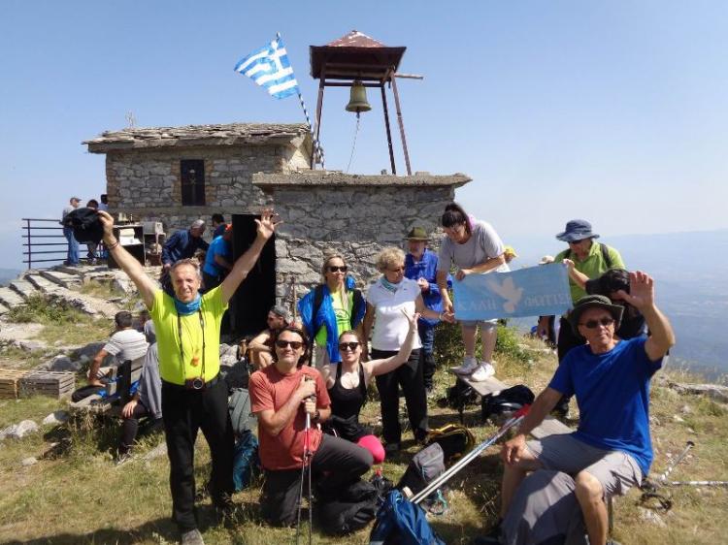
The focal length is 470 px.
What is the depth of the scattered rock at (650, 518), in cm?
338.7
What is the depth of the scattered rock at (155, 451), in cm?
486.7
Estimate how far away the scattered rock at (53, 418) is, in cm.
614.1
